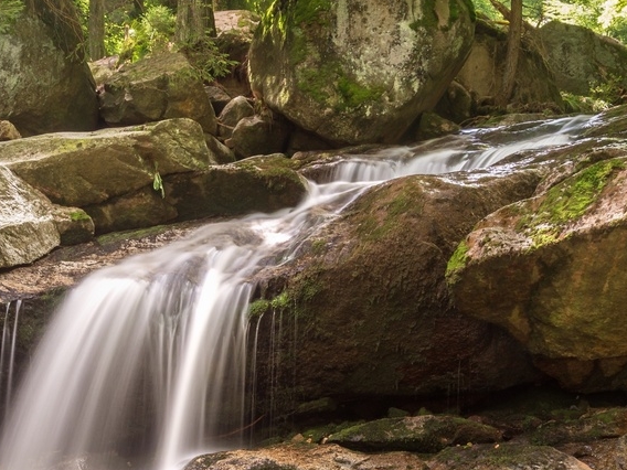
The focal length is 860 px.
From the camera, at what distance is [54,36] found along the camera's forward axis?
39.0ft

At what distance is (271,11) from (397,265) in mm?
7061

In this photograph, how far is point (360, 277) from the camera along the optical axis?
7.86 metres

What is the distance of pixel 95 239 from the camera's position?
9.77m

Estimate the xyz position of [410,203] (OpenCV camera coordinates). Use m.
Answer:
(0.86, -0.28, 8.15)

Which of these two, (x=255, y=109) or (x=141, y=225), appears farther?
(x=255, y=109)

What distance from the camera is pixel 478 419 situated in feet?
26.3

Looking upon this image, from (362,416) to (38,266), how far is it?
12.2 ft

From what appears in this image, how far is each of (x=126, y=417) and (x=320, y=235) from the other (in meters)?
2.62

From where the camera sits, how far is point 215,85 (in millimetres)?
15228

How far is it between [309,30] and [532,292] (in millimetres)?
6630

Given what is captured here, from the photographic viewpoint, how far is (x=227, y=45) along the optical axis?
16137mm

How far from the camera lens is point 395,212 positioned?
320 inches

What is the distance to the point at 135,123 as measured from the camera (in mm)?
12680

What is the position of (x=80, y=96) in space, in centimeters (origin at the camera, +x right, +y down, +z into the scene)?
(-342, -204, 1240)

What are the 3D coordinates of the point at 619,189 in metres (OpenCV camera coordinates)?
(2.36, -0.35, 7.18)

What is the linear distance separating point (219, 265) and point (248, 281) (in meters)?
0.63

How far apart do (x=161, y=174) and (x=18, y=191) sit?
183 cm

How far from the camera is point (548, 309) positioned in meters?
7.38

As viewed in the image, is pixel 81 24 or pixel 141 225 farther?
pixel 81 24

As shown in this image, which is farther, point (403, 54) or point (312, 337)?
point (403, 54)

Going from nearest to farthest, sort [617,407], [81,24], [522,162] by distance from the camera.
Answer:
[617,407] → [522,162] → [81,24]

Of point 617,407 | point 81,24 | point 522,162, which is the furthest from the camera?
point 81,24
